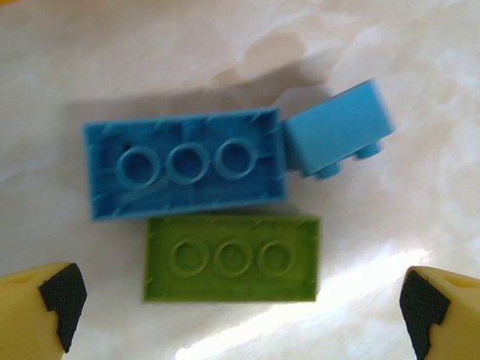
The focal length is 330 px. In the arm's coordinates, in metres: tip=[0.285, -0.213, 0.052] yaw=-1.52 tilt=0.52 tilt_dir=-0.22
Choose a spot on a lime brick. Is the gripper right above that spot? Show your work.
Lime brick: at (231, 257)
Spot straight below the gripper: (229, 256)
Error right in the picture ≈ 0.001 m
Error up in the picture ≈ 0.000 m
Picture right, in the arm's axes = (cos(yaw), sin(yaw)) = (cos(-1.52), sin(-1.52)) = (0.051, -0.999)
Picture up, in the arm's axes = (-sin(yaw), cos(yaw)) = (0.999, 0.051)
Move = error right · picture right + error up · picture up = 0.001 · (0.051, -0.999) + 0.000 · (0.999, 0.051) = (0.000, -0.001) m
New position = tip + move = (0.285, -0.213) + (0.000, -0.001) = (0.285, -0.214) m
Distance to move = √(0.000² + (-0.001)²) = 0.001 m
Lined up (within 0.02 m)? 0.001 < 0.02, so yes
